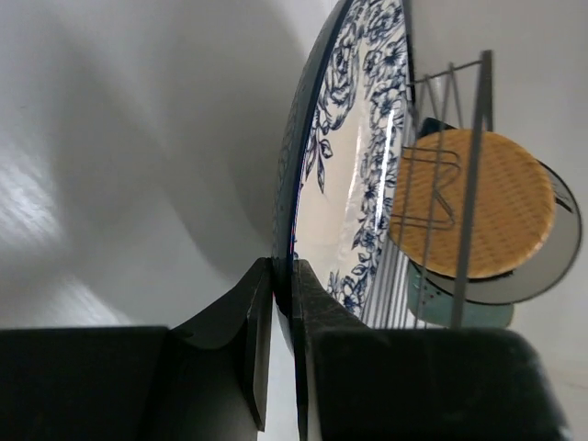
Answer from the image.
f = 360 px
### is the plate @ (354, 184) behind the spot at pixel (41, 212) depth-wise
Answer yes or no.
Yes

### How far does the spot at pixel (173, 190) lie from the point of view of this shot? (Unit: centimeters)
16.8 centimeters

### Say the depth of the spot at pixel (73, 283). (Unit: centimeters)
13.2 centimeters

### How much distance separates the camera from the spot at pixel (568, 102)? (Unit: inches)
19.6 inches

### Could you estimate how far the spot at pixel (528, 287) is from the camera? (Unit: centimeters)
42.5 centimeters

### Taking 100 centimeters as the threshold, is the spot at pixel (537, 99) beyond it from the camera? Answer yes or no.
No

